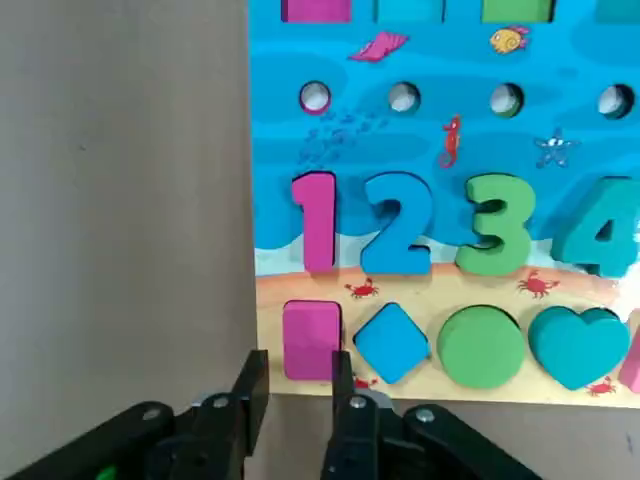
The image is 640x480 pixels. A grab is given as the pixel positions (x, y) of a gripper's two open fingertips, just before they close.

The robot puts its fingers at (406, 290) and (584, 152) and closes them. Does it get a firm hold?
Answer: No

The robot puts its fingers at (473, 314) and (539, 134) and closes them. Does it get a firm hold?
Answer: Yes

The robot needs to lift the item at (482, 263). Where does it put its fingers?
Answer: [[464, 323], [520, 114]]

